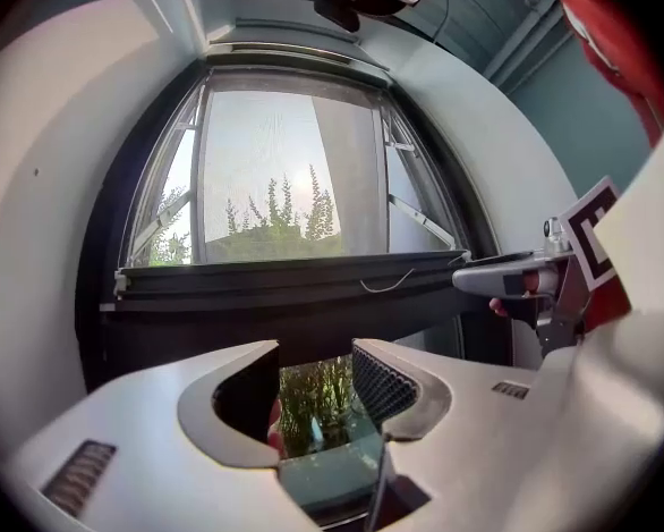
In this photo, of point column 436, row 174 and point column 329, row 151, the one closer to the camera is point column 436, row 174.
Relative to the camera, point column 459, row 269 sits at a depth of 13 inches.
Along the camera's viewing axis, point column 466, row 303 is 13 inches out.
